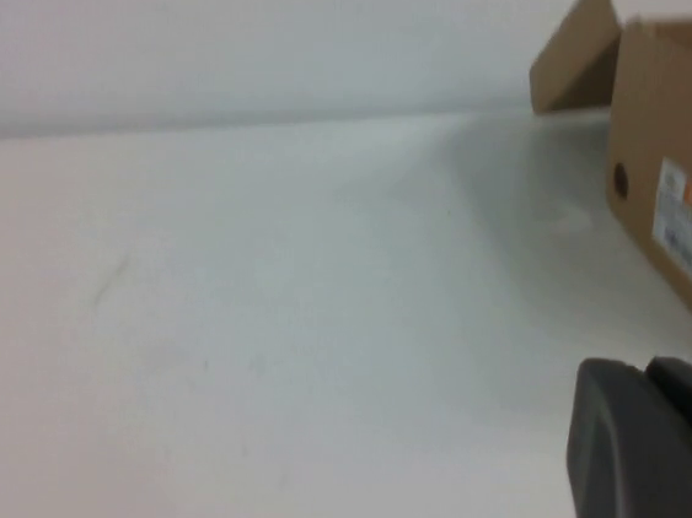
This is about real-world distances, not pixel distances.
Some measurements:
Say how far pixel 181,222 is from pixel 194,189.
Approx. 2.4 inches
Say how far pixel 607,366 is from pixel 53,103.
Approx. 29.3 inches
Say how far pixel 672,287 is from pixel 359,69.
Approx. 15.7 inches
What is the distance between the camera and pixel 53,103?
Approx. 29.7 inches
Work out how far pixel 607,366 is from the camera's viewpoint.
Approx. 4.3 inches
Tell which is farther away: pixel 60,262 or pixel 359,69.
Pixel 359,69
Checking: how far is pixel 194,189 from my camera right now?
Approx. 25.0 inches
